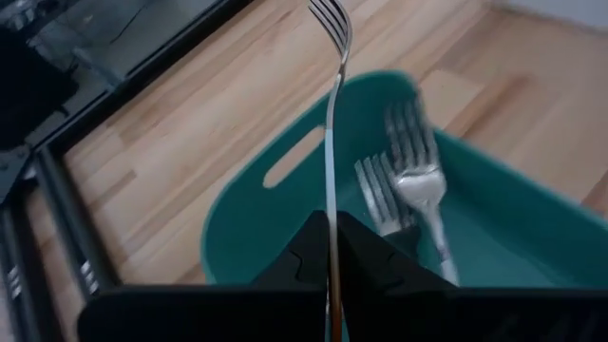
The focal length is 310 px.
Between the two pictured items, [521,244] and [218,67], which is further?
[218,67]

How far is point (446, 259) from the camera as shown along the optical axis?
157mm

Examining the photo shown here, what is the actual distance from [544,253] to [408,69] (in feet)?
0.561

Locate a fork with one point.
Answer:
[331,142]

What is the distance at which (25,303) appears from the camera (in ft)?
0.724

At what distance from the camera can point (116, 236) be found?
257mm

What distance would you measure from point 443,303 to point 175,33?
0.408m

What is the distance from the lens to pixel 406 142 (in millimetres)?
176

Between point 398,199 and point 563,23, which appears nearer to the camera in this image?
point 398,199

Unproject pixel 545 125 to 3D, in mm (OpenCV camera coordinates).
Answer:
(166, -33, 211)

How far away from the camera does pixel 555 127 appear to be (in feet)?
0.685

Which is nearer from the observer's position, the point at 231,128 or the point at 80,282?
the point at 80,282

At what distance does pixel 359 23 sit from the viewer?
0.309 metres

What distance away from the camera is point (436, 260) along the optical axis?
0.586 ft

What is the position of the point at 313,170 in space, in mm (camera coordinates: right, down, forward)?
(4, -2, 193)

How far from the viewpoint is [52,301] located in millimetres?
235

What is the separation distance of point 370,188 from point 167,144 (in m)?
0.198

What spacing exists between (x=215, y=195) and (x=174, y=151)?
0.071 metres
